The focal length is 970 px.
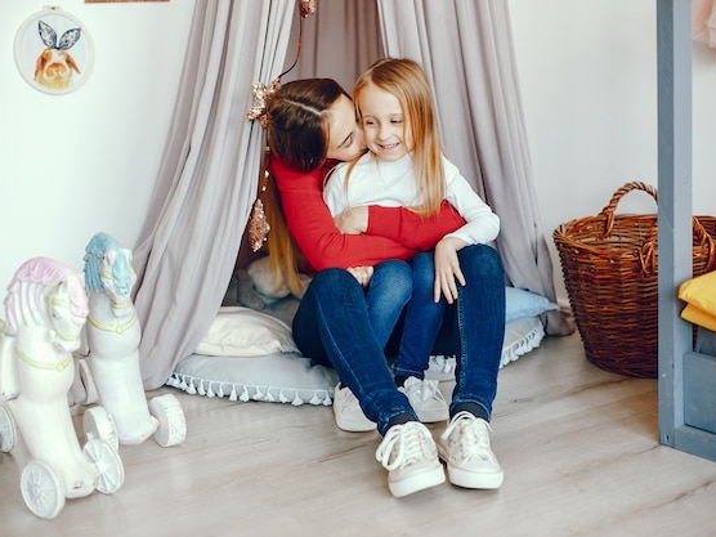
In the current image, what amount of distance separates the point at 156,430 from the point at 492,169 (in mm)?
1165

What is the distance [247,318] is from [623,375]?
97 cm

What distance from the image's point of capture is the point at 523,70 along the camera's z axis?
3.11 m

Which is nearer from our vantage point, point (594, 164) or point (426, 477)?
point (426, 477)

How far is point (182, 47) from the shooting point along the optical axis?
2.82 meters

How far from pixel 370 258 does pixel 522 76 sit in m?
1.14

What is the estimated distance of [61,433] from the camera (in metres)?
1.80

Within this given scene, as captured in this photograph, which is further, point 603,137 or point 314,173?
point 603,137

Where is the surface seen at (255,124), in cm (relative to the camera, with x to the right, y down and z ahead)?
(-25, -35, 238)

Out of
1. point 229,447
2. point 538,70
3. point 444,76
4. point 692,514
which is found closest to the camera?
point 692,514

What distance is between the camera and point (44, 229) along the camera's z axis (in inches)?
110

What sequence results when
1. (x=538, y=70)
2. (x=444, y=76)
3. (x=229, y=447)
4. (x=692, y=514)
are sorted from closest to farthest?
1. (x=692, y=514)
2. (x=229, y=447)
3. (x=444, y=76)
4. (x=538, y=70)

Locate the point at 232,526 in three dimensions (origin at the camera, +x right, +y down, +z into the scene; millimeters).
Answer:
(-222, 456, 1716)

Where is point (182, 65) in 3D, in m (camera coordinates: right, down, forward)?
(-0.51, -0.59, 2.83)

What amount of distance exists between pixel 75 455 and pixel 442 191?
103 centimetres

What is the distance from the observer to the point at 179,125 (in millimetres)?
2568

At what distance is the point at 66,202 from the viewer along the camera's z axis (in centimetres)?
281

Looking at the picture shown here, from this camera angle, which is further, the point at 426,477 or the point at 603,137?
the point at 603,137

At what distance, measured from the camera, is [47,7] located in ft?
8.95

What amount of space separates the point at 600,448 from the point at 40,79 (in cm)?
183

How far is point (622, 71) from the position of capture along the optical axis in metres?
2.78

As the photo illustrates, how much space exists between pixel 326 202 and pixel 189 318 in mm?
456

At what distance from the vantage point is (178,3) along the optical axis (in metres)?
2.80
